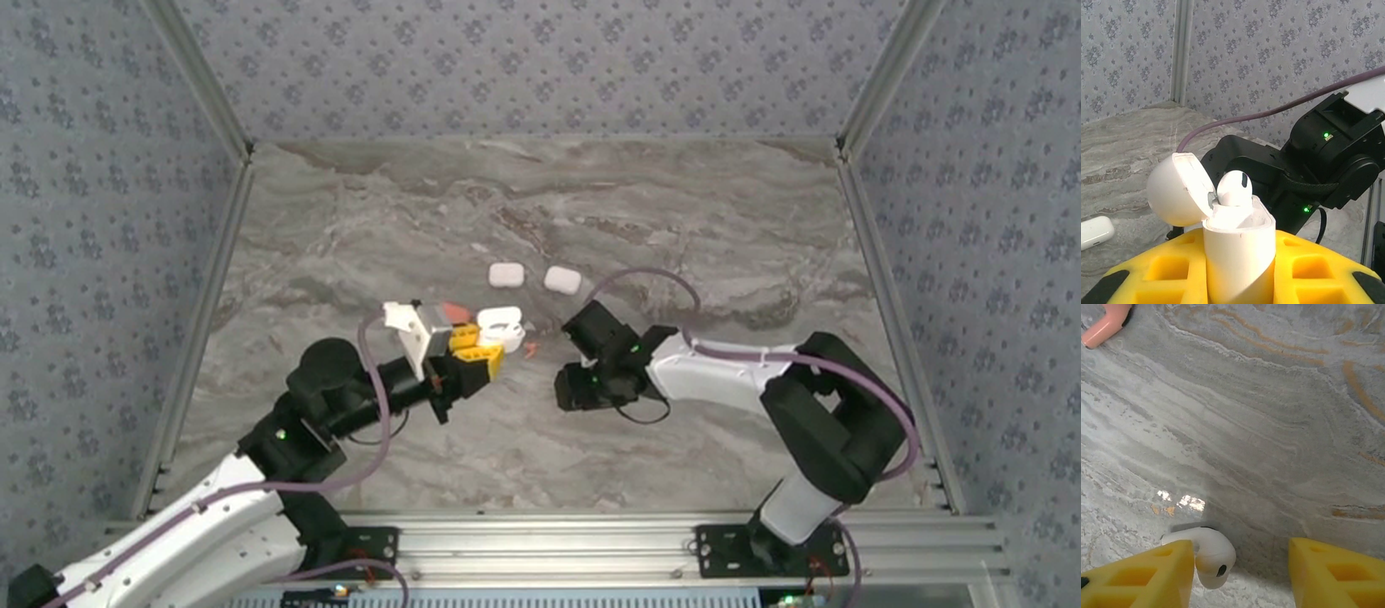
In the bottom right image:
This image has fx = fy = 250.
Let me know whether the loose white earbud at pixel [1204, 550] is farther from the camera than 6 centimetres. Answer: yes
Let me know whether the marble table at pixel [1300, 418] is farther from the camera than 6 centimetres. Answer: yes
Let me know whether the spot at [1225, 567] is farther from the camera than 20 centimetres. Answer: no
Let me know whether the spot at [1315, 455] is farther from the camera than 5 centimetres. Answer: yes
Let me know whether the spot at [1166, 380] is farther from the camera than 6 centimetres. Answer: yes
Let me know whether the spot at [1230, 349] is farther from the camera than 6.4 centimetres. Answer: yes
